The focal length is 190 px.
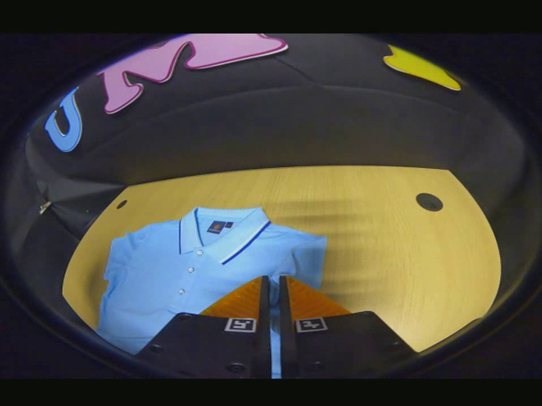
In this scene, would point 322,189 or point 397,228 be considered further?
point 322,189

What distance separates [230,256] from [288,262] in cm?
9.3

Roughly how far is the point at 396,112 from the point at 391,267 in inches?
13.19

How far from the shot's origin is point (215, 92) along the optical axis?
10.66 inches

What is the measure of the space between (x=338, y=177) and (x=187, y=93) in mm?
391

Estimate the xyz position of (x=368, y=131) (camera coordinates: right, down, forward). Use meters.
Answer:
(0.212, -0.179, 0.326)

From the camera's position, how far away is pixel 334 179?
395mm

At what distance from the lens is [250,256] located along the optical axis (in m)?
0.261

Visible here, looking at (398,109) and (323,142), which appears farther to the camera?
(323,142)

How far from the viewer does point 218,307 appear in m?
0.086

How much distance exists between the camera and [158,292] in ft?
0.756

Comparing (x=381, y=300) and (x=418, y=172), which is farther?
(x=418, y=172)

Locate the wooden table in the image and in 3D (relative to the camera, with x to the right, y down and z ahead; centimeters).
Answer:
[390,254], at (18.7, 8.9, 22.7)

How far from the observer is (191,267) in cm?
26.3

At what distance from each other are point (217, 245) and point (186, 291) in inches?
4.15

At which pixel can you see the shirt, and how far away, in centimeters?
(175, 276), 25.5 centimeters

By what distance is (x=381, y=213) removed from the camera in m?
0.291

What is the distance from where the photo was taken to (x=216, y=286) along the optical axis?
23.0 cm

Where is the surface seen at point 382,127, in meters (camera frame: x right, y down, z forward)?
(0.240, -0.189, 0.305)
